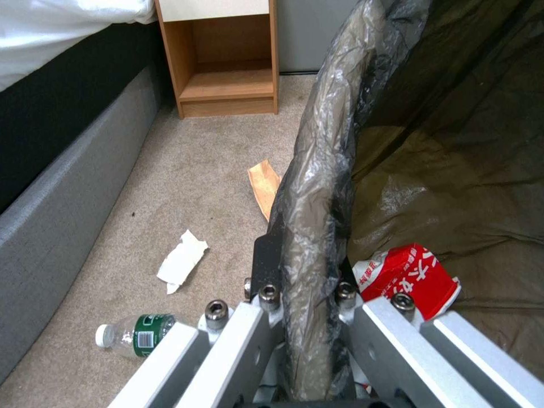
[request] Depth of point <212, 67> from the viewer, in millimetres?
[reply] 1108
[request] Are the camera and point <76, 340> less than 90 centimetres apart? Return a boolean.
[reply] True
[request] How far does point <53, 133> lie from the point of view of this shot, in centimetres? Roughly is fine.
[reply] 57
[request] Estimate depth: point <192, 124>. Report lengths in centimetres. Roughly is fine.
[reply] 96
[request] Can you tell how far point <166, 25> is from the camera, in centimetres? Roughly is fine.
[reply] 88
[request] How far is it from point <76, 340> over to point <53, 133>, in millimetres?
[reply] 320
